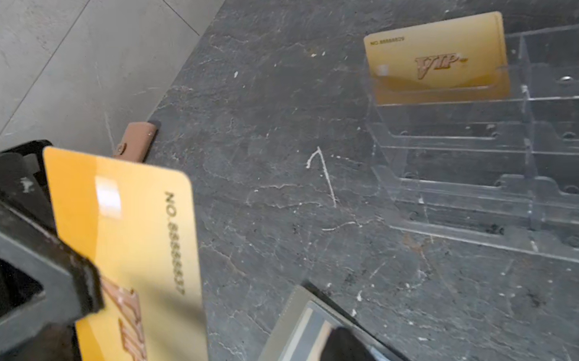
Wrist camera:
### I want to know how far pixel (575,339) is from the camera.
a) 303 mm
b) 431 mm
a

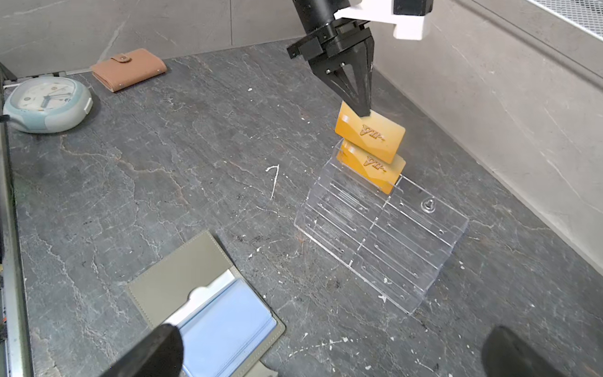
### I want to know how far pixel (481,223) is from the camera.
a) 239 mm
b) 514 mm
b

